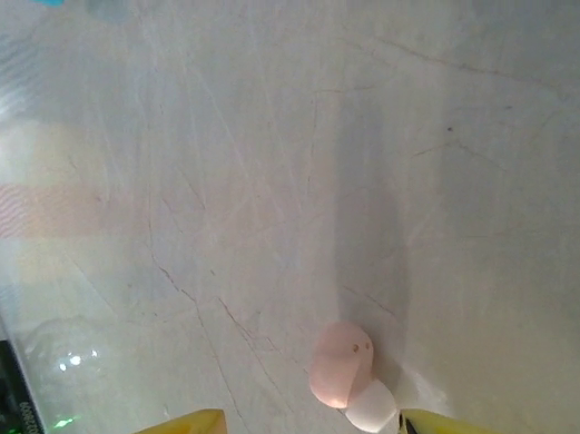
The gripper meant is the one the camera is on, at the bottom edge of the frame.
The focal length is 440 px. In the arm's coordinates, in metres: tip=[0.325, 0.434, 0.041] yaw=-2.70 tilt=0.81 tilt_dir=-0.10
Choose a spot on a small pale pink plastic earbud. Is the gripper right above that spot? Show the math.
Small pale pink plastic earbud: pixel (343, 383)
Where the gripper would land: (367, 403)
Offset right in the picture ≈ -0.005 m
Offset up in the picture ≈ 0.005 m
Picture right, in the arm's axes = (cos(yaw), sin(yaw)) = (cos(-2.70), sin(-2.70)) = (-0.904, -0.427)
Picture up, in the arm's axes = (-sin(yaw), cos(yaw)) = (0.427, -0.904)
Move = offset right · picture right + offset up · picture up = -0.005 · (-0.904, -0.427) + 0.005 · (0.427, -0.904) = (0.007, -0.002) m
Target = tip + move = (0.325, 0.434) + (0.007, -0.002) = (0.332, 0.432) m
Distance to move = √(0.007² + (-0.002)²) = 0.007 m
Lined up (within 0.02 m)? 0.007 < 0.02, so yes
